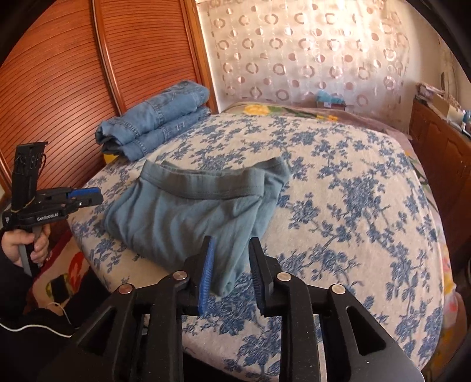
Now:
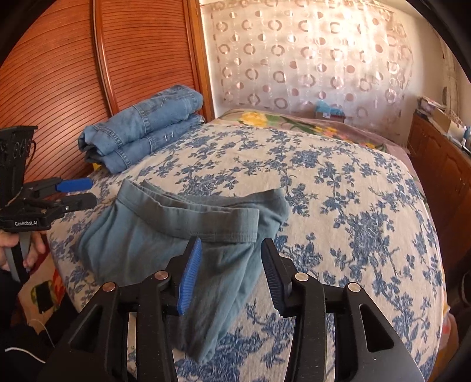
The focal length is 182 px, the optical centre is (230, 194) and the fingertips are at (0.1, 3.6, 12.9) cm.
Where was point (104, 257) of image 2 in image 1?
[133, 222]
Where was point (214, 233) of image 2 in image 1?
[229, 190]
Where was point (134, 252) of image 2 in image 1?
[160, 214]
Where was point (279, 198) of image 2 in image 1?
[280, 164]
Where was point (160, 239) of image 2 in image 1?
[183, 203]
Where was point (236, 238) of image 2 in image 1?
[247, 191]
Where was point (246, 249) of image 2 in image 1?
[255, 201]
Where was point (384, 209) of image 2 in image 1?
[375, 175]
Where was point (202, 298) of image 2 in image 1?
[221, 237]
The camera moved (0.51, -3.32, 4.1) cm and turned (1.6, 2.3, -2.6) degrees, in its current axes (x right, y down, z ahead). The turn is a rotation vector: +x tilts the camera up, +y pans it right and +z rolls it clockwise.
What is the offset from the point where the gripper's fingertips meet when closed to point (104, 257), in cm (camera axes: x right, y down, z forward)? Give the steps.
In image 1: (133, 222)
Lens distortion: too large to triangulate
Depth by eye ≈ 15.5 cm
Right of the camera ≈ -13.8 cm
Down from the camera ≈ 7.0 cm
Offset = (right, down, depth) − fingertips = (-13.8, 7.0, 15.5) − (0.1, 3.6, 12.9) = (-13.9, 3.4, 2.6) cm
Would closing now pinch that exact spot? no
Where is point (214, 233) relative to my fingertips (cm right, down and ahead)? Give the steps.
In image 1: (229, 190)
Lens distortion: small
Without the rotation = (229, 190) rotated by (-1.6, -2.3, 2.6) degrees = (222, 195)
Disparity in y = 195 − 233 = -38 px
Pixels from centre = 195 − 194 = 1 px
Depth = (focal length × move down − pixels from centre × move ahead) / disparity = (182 × (-3.32) − 1 × 4.1) / (-38) = (-604.24 − 4.1) / (-38) = -608.34 / (-38) = 16.0 cm
Right of the camera = (x − centre x) × depth / focal length = (214 − 230) × 16.0 / 182 = -1.4 cm
Down from the camera = (y − centre y) × depth / focal length = (233 − 194) × 16.0 / 182 = 3.4 cm
Offset = (right, down, depth) − fingertips = (-1.4, 3.4, 16.0) − (0.1, 3.6, 12.9) = (-1.5, -0.2, 3.1) cm
Would closing now pinch that exact spot? no
